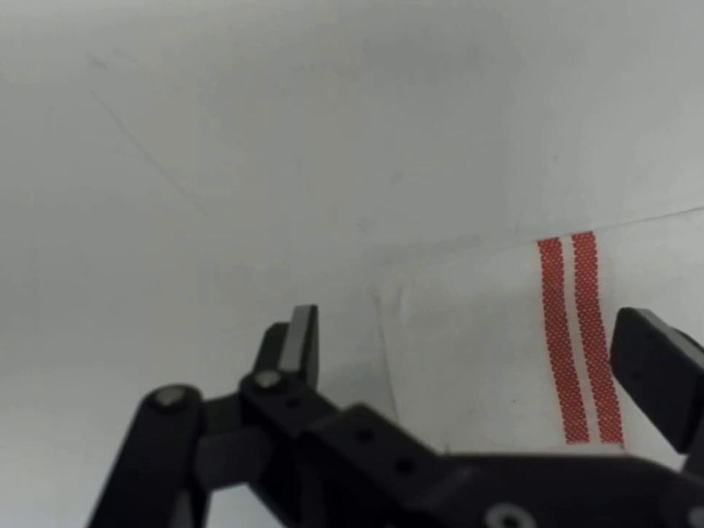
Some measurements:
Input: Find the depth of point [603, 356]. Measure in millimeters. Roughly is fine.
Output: 227mm
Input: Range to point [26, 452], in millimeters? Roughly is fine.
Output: 210mm
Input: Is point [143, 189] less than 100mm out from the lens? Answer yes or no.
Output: no
